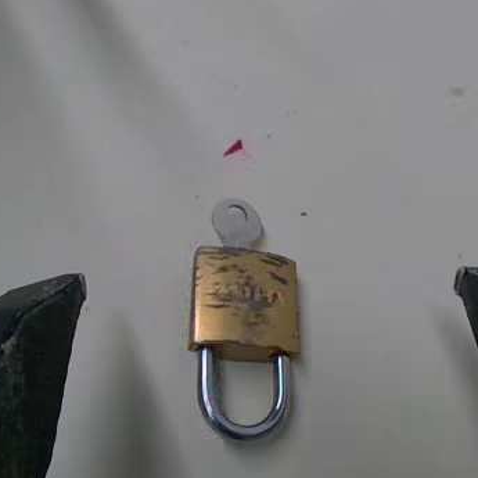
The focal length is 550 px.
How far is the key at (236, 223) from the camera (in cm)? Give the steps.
Real size ≈ 1.3 cm
Opposite edges: (212, 223), (261, 223)
Size in the image = 261 − 212 = 49 px
Depth = focal length × real size / size in the image = 550 × 1.3 / 49 = 14.6 cm
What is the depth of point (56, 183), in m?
0.154
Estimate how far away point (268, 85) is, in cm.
17.2
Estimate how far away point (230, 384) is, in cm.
12.6
